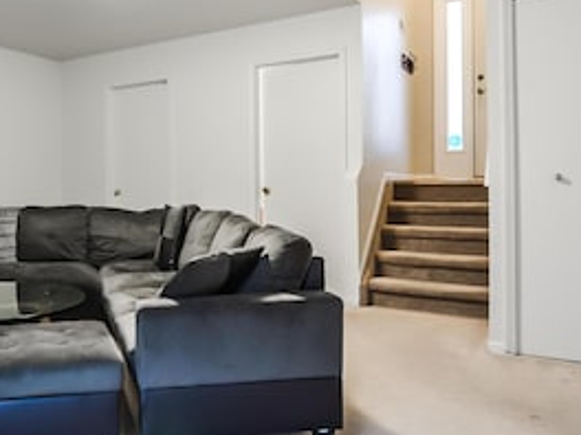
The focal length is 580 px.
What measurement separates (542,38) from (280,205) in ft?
7.39

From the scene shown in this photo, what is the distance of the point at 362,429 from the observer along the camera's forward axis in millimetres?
2364

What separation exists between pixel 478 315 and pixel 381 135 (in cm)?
168

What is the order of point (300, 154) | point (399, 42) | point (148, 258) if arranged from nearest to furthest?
1. point (148, 258)
2. point (300, 154)
3. point (399, 42)

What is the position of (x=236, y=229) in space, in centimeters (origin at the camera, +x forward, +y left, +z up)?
(323, 33, -7)

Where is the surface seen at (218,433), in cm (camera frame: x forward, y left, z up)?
(201, 26, -74)

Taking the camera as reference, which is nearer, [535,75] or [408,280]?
[535,75]

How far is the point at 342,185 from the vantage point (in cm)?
474

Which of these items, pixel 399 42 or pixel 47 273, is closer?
pixel 47 273

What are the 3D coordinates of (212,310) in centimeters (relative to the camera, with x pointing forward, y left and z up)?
(199, 28, -32)

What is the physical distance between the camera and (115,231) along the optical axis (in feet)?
13.7

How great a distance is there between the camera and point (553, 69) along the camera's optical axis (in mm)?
3387

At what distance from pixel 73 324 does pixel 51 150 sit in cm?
399

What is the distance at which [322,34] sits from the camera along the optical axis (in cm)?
475

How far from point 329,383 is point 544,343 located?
1776 millimetres

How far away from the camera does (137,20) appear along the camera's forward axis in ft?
14.9

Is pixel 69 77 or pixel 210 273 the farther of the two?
pixel 69 77

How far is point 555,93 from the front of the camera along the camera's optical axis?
3.38 meters

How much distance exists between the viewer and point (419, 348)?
3569 mm

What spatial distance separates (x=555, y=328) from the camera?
136 inches

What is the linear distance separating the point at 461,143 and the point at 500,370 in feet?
12.2

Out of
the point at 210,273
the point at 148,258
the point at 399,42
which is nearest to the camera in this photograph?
the point at 210,273

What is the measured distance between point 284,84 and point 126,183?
185cm
